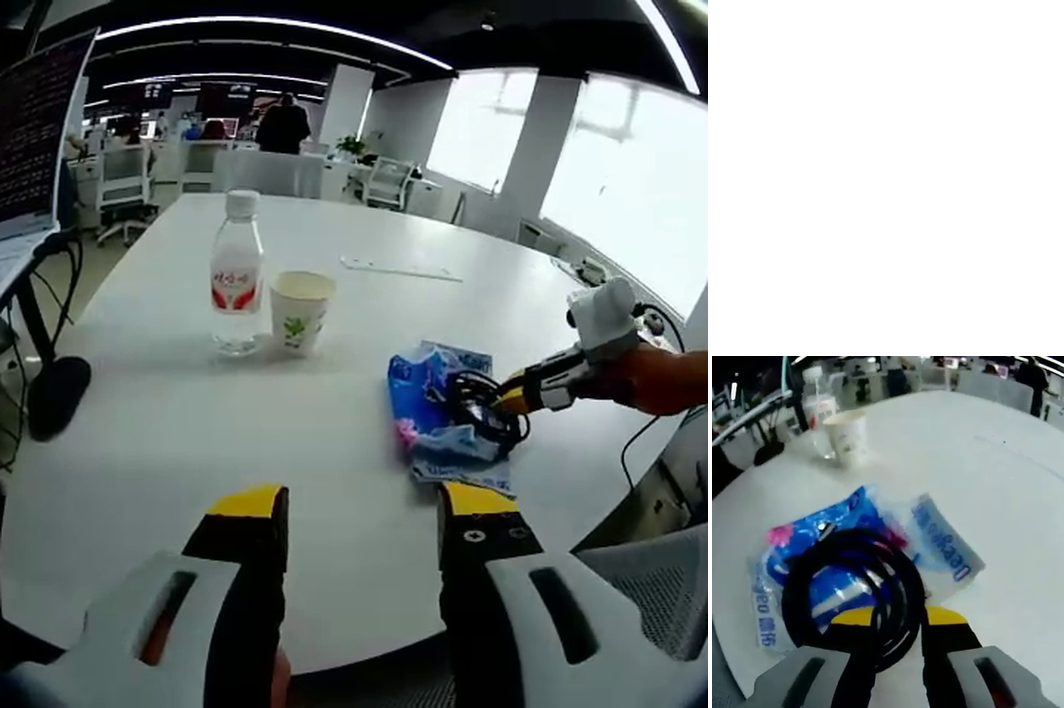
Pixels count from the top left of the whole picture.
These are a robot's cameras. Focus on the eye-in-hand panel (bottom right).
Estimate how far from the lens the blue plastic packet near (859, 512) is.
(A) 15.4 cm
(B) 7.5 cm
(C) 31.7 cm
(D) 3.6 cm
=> (A)
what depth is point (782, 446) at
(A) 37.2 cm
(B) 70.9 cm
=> (A)
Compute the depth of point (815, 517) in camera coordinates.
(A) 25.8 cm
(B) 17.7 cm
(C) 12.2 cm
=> (B)
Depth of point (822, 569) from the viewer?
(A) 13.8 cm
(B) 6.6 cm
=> (A)
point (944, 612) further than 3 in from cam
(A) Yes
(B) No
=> (A)
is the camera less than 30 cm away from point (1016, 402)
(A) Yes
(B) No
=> (B)
